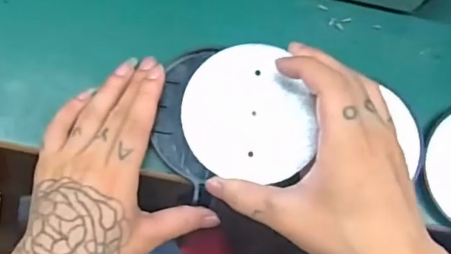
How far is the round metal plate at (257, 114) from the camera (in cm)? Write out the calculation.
Opposite edges: (257, 43), (258, 184)
Physical span ≈ 9.5 cm
Span in pixels = √((258 - 257)² + (184 - 43)²) = 141 px
Focal length ≈ 520 px
Distance = focal length · physical span / span in pixels = 520 · 9.5 / 141 = 35.0 cm
